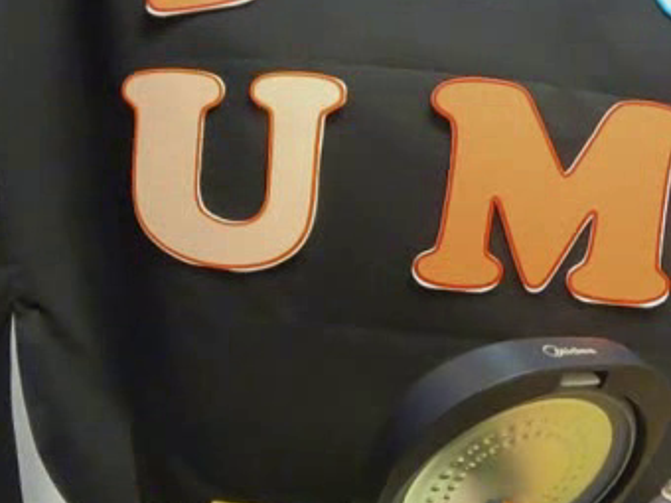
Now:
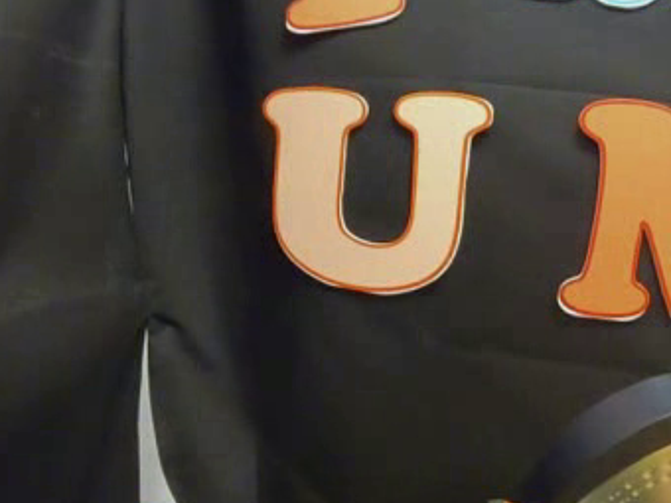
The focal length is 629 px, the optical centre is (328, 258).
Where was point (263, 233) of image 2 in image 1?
[124, 214]
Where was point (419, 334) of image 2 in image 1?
[278, 309]
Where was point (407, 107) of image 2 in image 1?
[262, 87]
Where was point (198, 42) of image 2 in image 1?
[59, 25]
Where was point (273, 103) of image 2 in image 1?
[131, 85]
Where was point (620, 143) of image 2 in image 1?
[472, 120]
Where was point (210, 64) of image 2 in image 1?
[73, 48]
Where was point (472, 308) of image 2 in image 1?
[328, 283]
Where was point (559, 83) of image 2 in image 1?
[413, 63]
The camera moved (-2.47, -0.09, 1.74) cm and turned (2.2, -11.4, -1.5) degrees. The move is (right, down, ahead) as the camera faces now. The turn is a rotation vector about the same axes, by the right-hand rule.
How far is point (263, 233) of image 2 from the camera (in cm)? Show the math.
In image 1: (124, 214)
Lens distortion: too large to triangulate
Depth by eye ≈ 94.6 cm
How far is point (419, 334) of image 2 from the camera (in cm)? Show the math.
In image 1: (278, 309)
Lens distortion: too large to triangulate
Depth by eye ≈ 85.6 cm
